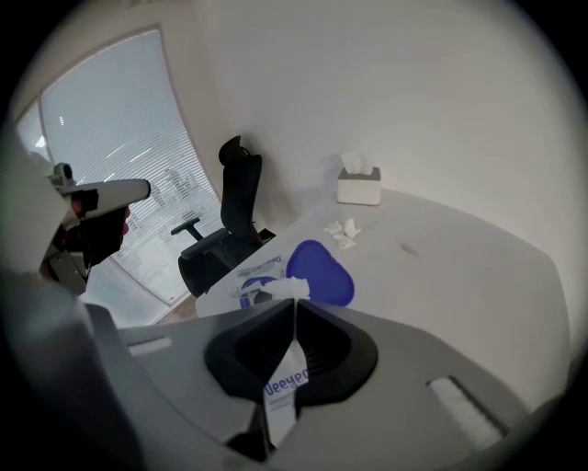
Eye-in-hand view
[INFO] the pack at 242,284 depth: 21 cm.
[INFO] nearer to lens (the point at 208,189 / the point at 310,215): The point at 310,215.
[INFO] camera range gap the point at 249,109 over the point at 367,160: 25 cm.
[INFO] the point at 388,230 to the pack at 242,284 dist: 30 cm.
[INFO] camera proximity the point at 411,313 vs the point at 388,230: The point at 411,313.
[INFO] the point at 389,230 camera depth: 26 cm.
